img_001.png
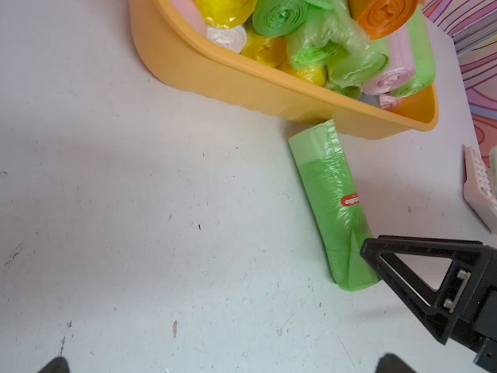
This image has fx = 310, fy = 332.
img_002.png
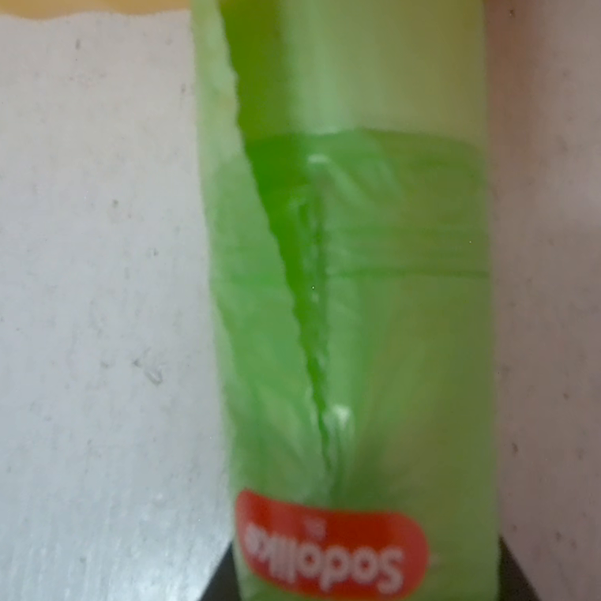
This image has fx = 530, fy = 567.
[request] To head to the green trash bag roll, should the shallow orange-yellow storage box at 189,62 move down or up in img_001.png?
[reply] down
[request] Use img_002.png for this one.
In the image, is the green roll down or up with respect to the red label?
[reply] up
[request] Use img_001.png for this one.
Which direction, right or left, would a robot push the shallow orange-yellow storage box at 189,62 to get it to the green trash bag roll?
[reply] right
